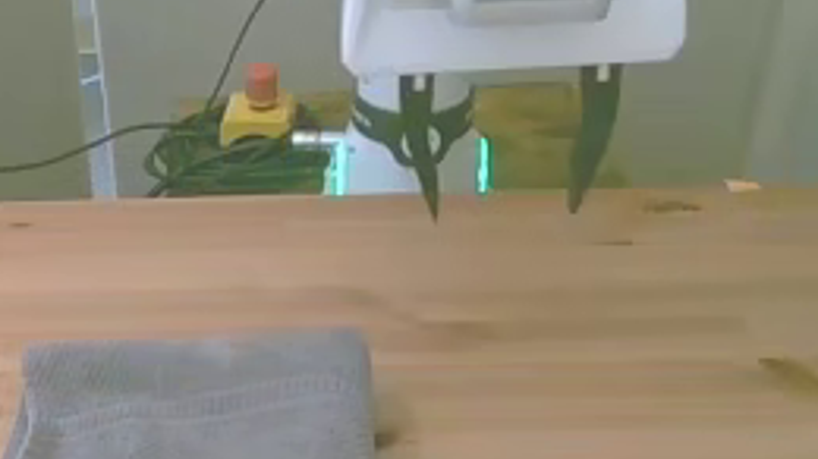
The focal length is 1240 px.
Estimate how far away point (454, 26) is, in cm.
70.7
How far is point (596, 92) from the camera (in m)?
0.73
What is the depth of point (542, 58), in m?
0.71
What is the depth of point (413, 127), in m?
0.74
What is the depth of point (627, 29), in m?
0.70
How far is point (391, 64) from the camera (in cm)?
71.8
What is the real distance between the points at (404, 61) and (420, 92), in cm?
2.5
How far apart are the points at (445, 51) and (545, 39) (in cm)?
5.7
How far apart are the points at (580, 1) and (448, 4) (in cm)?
7.4
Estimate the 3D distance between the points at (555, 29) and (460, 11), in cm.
5.5
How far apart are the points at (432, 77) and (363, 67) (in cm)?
4.3
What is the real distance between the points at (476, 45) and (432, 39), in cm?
2.6
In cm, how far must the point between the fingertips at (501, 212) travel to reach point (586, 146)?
6.7
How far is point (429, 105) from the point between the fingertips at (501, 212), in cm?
9.0
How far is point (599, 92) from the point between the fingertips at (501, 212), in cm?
9.6
